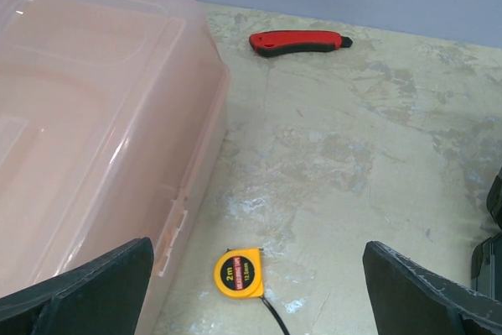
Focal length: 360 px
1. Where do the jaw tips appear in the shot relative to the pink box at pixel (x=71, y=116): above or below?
below
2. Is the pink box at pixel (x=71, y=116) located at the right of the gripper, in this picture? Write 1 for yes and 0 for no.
0
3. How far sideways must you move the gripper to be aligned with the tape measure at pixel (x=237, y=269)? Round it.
4 cm left
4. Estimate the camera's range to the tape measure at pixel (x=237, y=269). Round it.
42 cm
